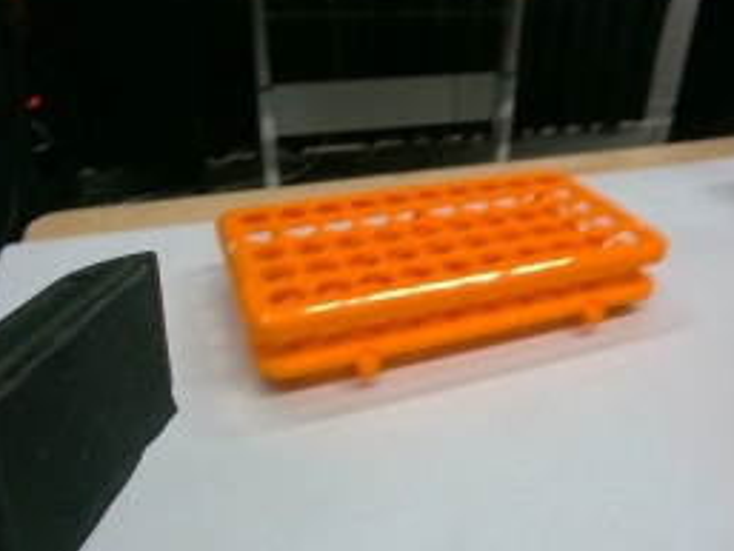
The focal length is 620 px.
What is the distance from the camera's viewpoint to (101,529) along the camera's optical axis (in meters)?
0.25

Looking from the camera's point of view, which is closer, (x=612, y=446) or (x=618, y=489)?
(x=618, y=489)

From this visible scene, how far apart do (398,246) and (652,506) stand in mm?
177

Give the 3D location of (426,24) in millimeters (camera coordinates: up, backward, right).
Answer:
(867, -2099, 209)

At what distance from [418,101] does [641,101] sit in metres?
1.28

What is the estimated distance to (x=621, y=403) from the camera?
0.30 meters

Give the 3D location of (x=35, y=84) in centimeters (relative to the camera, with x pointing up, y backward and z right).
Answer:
(57.4, -189.8, -98.7)

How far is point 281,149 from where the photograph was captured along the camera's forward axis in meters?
2.31

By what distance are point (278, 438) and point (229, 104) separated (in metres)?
2.05

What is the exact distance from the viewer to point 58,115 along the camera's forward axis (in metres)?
1.94

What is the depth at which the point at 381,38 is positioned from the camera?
2.06 m

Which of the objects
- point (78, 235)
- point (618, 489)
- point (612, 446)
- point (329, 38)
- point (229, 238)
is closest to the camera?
point (618, 489)

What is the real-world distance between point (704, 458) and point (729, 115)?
140.6cm

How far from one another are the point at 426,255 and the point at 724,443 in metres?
0.17

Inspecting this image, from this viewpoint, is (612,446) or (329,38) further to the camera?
(329,38)

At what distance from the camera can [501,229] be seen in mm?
363

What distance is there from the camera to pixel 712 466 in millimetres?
269

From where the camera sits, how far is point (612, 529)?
24.3 cm

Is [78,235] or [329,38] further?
[329,38]

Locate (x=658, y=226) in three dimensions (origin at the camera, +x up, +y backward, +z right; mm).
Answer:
(38, -476, 232)

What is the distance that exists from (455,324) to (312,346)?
76 millimetres

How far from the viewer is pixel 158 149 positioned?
71.15 inches

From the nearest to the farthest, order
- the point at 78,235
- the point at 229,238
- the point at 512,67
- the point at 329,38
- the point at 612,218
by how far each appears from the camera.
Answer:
1. the point at 229,238
2. the point at 612,218
3. the point at 78,235
4. the point at 512,67
5. the point at 329,38
